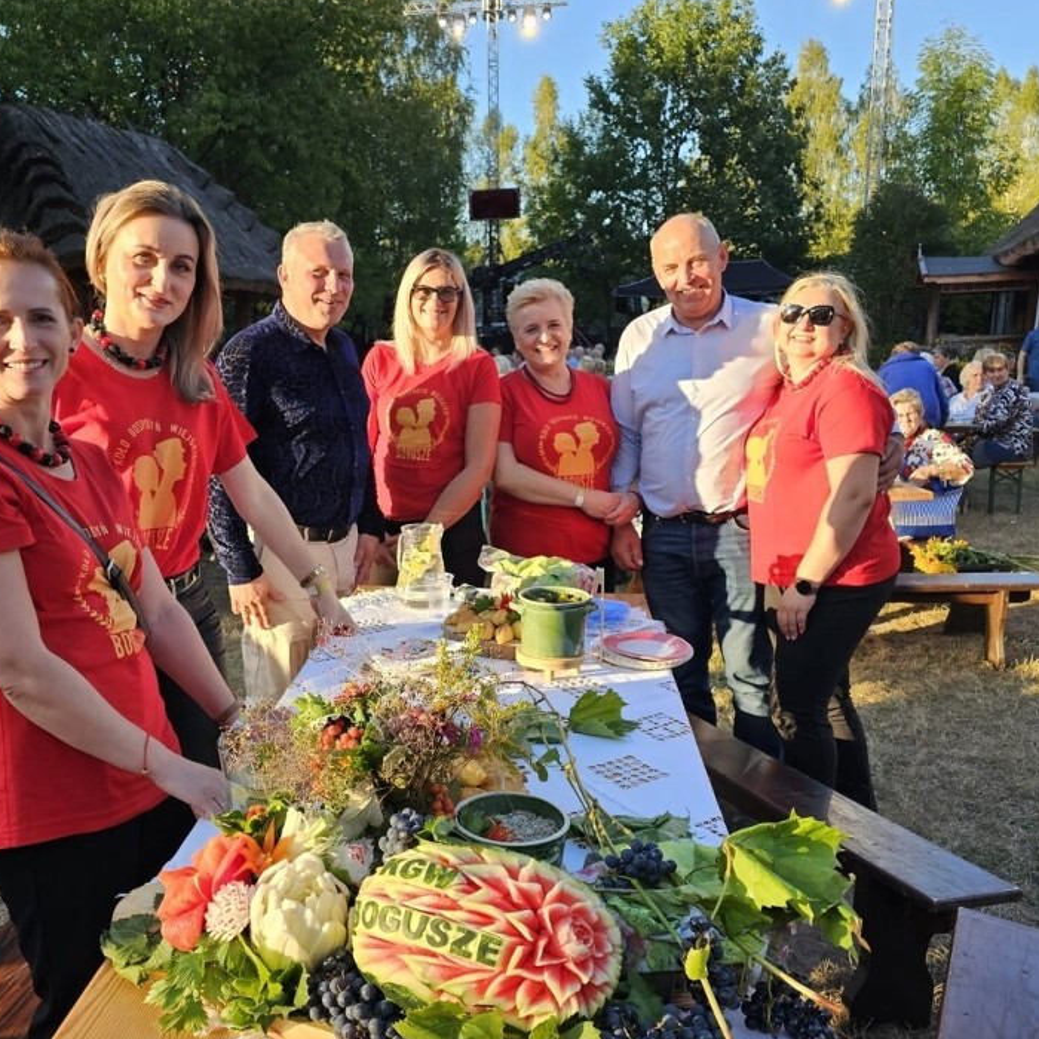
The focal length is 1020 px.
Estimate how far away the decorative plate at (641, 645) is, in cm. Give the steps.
Endpoints: (600, 647), (691, 647)
True size ~ 25.8 cm
Size in the image = 691 - 600 = 91 px
Depth = focal length * true size / size in the image = 1020 * 25.8 / 91 = 289.2 cm
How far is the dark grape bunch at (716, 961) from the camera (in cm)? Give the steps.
Endpoints: (693, 913), (732, 1010)
True size ~ 12.6 cm
Size in the image = sqrt((732 - 693)**2 + (1010 - 913)**2) = 105 px
Depth = focal length * true size / size in the image = 1020 * 12.6 / 105 = 122.4 cm
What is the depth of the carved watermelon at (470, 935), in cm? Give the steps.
Endpoints: (355, 897), (621, 966)
True size ~ 31.6 cm
Size in the image = sqrt((621 - 355)**2 + (966 - 897)**2) = 275 px
Depth = focal length * true size / size in the image = 1020 * 31.6 / 275 = 117.2 cm
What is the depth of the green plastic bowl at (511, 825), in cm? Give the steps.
Endpoints: (457, 807), (567, 834)
True size ~ 17.7 cm
Size in the image = sqrt((567 - 457)**2 + (834 - 807)**2) = 113 px
Depth = focal length * true size / size in the image = 1020 * 17.7 / 113 = 159.8 cm
